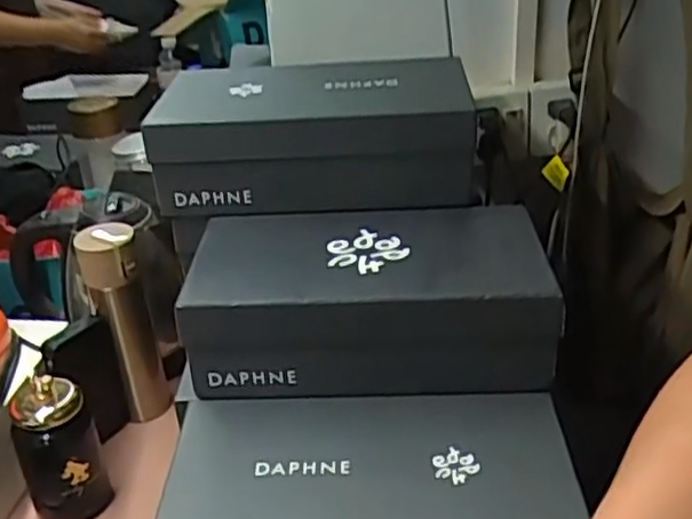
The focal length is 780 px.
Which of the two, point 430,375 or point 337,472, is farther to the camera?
point 430,375

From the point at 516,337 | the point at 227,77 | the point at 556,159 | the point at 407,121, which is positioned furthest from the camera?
the point at 556,159

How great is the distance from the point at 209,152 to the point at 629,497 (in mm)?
463

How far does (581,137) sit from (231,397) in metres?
0.488

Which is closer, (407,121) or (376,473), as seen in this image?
(376,473)

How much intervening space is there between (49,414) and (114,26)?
1.194m

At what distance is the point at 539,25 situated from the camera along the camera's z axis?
3.024ft

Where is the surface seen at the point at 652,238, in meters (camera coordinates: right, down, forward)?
(0.382, -0.026, 0.979)

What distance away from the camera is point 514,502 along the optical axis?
53.2 centimetres

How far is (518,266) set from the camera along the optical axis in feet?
2.015

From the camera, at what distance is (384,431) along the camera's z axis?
23.67 inches

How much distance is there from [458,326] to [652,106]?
0.495m

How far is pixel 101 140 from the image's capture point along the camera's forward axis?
125.6 centimetres

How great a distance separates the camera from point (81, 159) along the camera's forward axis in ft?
4.139

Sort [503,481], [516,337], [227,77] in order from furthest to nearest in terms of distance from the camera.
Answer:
1. [227,77]
2. [516,337]
3. [503,481]

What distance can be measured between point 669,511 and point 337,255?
1.148 feet

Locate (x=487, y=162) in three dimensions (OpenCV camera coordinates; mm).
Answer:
(165, -113, 912)

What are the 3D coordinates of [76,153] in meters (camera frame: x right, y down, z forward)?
(-0.441, -0.173, 1.252)

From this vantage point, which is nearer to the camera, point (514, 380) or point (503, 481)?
point (503, 481)

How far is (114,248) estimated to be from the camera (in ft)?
2.620

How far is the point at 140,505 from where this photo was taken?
2.908 ft

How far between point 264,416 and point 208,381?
0.182 feet

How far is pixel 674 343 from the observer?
36.56 inches
